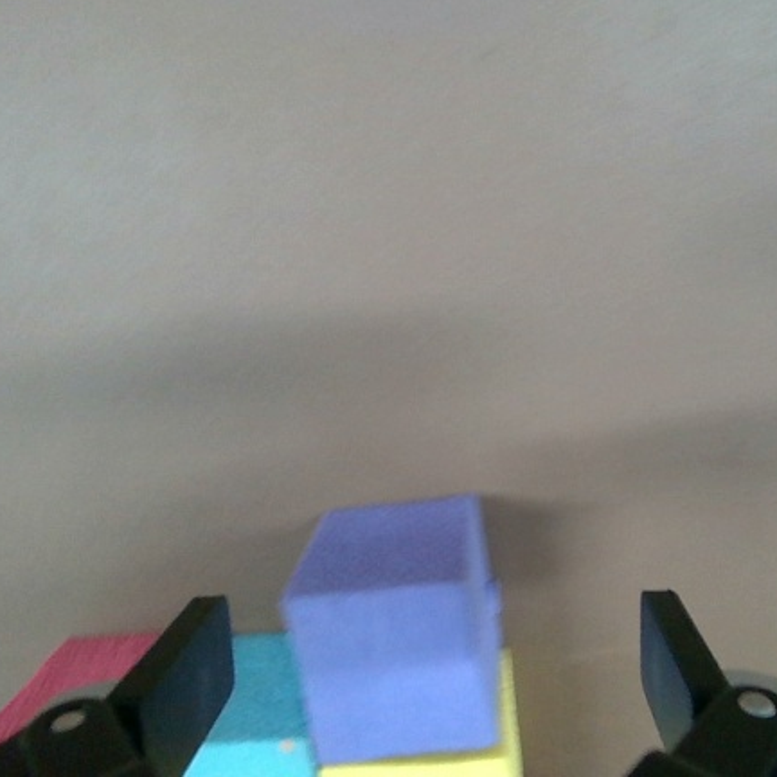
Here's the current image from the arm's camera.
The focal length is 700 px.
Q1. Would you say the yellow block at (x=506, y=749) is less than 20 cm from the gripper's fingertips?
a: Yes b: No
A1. a

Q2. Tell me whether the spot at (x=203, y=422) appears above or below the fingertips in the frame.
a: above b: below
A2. a

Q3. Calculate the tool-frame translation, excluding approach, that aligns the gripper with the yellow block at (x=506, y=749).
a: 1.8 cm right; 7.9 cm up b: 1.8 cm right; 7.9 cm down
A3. b

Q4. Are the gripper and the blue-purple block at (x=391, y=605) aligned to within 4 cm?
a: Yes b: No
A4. a

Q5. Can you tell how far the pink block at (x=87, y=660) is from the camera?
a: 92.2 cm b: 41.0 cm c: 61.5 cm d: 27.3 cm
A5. d

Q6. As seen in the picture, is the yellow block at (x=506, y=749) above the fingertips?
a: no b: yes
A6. a

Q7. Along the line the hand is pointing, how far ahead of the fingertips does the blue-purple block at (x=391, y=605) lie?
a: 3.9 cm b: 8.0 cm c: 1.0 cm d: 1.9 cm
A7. a

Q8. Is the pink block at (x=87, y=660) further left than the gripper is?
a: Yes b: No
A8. a

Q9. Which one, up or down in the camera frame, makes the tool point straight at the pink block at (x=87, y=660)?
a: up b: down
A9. b

